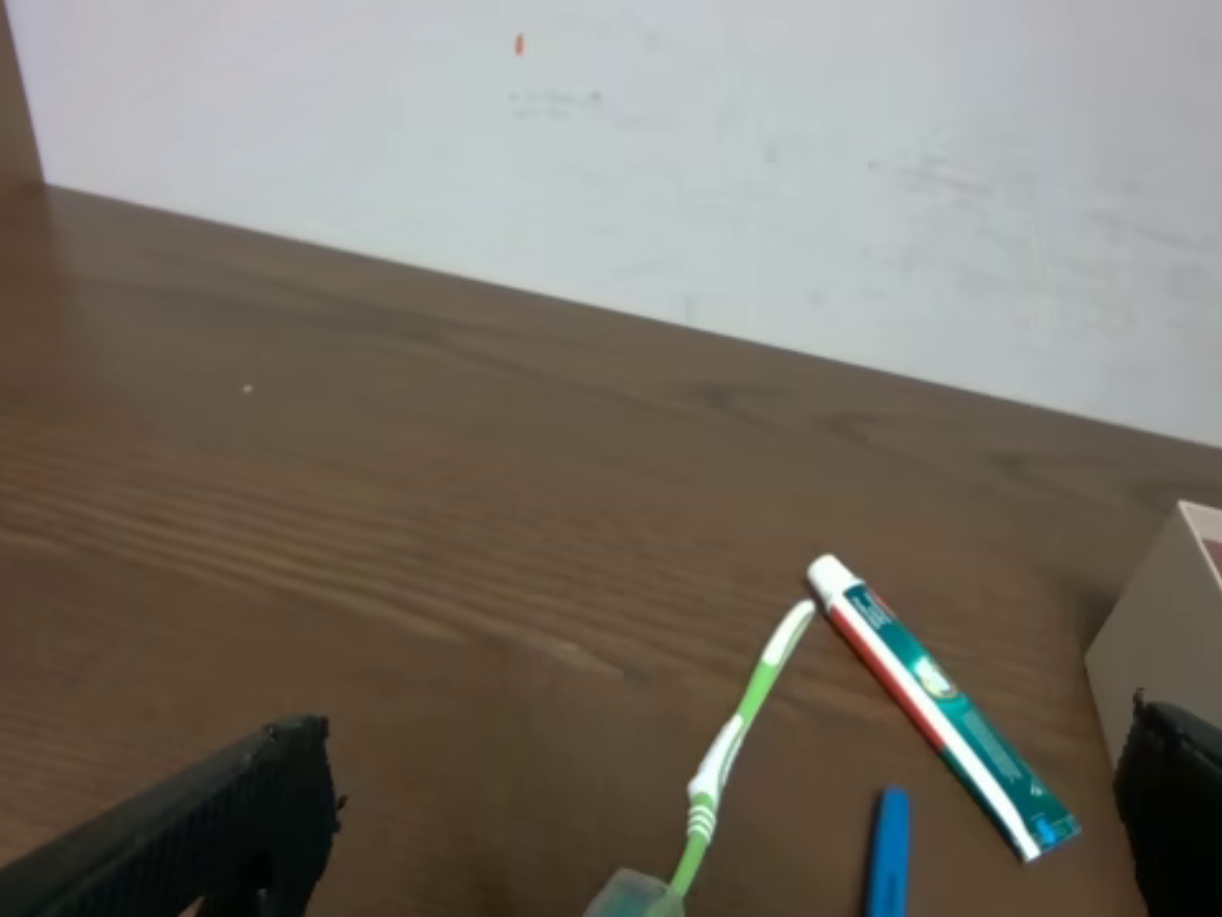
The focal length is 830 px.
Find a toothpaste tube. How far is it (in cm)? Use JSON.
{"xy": [1037, 824], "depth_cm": 28.9}
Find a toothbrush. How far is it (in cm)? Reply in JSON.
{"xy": [709, 785], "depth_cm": 27.8}
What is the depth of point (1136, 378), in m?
0.603
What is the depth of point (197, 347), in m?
0.466
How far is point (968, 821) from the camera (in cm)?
29.5
